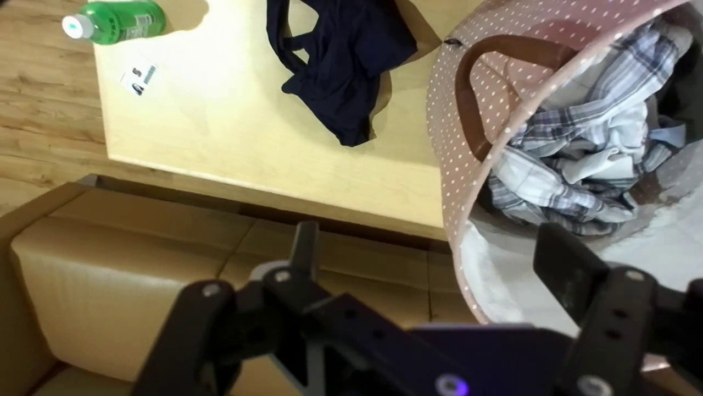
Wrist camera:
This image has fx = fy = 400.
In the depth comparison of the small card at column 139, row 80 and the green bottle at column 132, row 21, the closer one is the green bottle.
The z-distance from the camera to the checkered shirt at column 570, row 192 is 532 millimetres.
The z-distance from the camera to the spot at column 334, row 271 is 1199 millimetres.
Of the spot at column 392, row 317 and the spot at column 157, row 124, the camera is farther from the spot at column 392, row 317.
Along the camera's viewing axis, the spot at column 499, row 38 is 383 millimetres out.
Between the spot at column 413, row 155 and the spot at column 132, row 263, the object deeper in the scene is the spot at column 132, row 263.
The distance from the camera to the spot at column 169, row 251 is 1151 millimetres.
